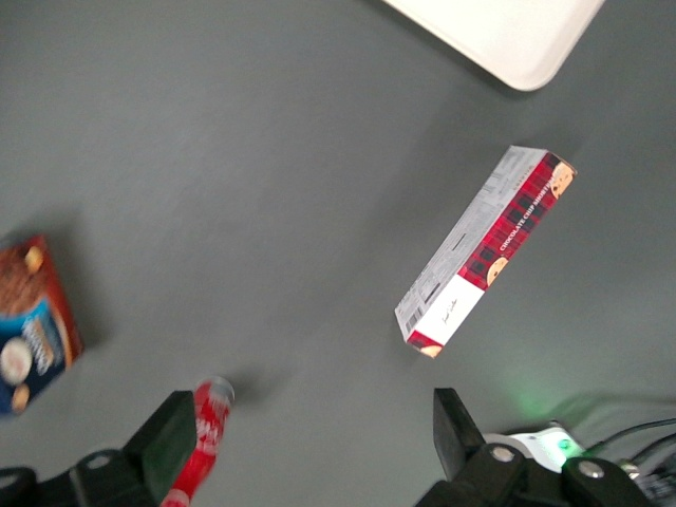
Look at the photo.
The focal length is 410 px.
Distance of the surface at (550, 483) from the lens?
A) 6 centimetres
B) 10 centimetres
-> B
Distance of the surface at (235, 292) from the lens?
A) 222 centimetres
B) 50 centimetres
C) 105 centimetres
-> B
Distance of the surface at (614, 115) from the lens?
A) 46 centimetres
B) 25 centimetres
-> A
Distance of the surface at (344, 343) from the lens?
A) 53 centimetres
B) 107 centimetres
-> A
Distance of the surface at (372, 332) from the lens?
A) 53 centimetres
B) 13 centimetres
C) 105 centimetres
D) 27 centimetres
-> A
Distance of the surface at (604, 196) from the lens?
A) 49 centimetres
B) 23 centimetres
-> A
